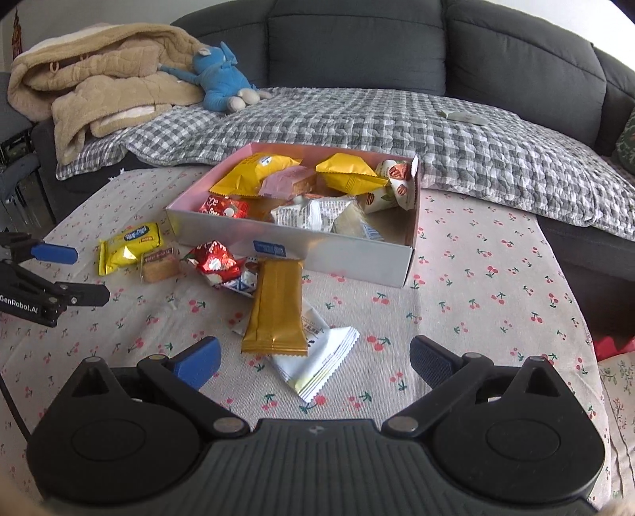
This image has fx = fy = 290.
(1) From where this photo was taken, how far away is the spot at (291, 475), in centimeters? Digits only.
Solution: 4.2
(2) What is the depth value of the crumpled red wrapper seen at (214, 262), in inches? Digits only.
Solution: 9.3
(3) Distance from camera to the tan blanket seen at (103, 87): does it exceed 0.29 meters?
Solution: yes
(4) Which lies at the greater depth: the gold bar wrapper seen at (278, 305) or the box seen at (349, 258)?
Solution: box
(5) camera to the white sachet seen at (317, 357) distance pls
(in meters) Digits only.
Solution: 0.189
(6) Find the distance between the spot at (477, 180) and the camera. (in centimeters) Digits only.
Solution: 35.1
